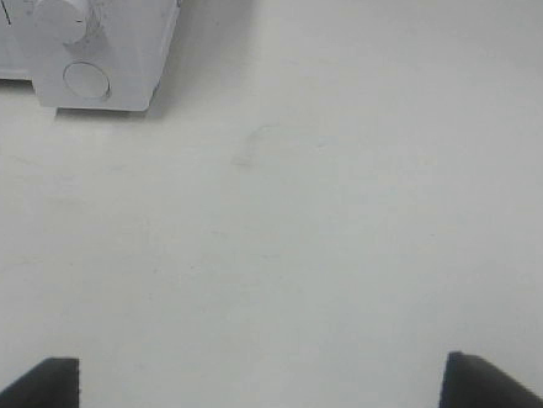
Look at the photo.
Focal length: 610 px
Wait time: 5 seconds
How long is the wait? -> The wait is 5 seconds.
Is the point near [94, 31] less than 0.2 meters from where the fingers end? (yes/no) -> No.
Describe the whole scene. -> A plain, pale surface with a few faint scuffs fills most of the view. Part of a light grey, machine-like object with round features stands at the top left. Two dark gripper tips poke in at the bottom corners.
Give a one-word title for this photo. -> Emptiness
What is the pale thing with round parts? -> Part of a machine, possibly a robot base
